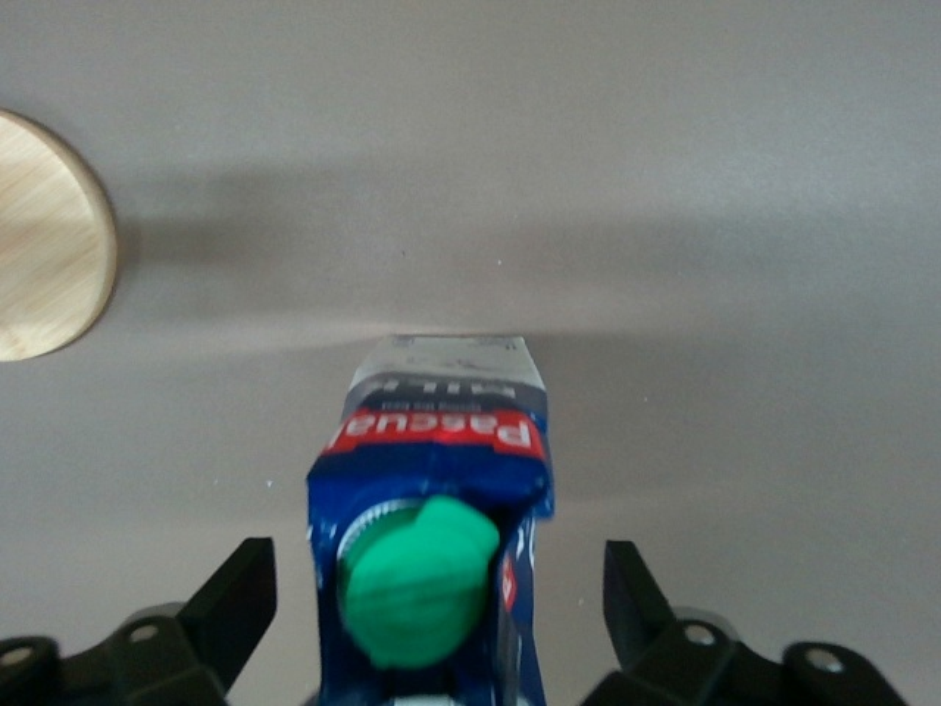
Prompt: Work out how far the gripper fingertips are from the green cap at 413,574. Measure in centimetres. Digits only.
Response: 5.3

